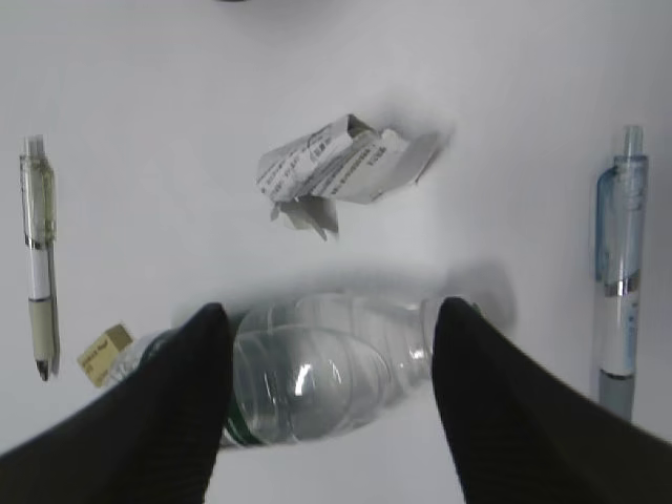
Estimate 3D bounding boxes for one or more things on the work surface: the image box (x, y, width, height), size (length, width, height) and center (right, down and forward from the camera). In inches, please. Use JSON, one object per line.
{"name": "crumpled paper", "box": [256, 114, 182, 125], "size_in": [2.9, 1.5, 1.8], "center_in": [0.0, -1.2, 8.1]}

